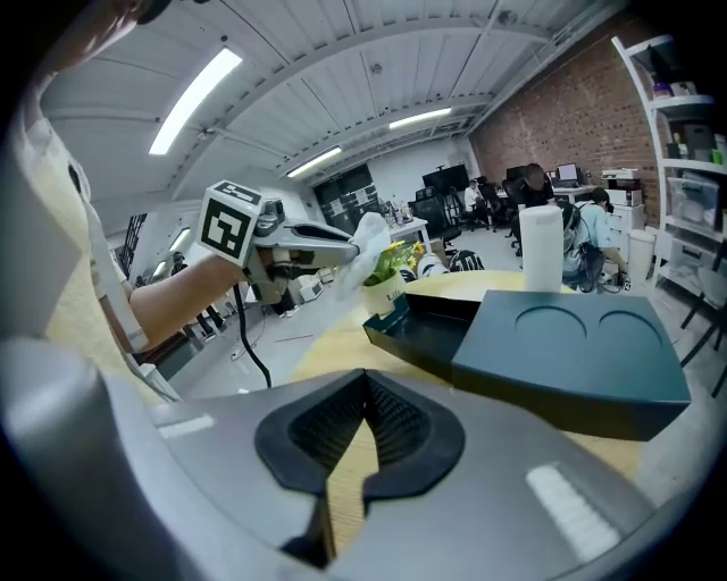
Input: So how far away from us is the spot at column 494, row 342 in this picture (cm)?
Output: 14.9 cm
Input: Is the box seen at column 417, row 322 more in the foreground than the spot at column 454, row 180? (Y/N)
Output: Y
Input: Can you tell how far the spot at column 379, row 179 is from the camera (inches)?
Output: 167.5 in
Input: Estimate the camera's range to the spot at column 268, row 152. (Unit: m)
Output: 2.438 m
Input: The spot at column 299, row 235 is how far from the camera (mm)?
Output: 198 mm
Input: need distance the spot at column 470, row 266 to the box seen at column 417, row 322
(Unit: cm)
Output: 143.4 cm
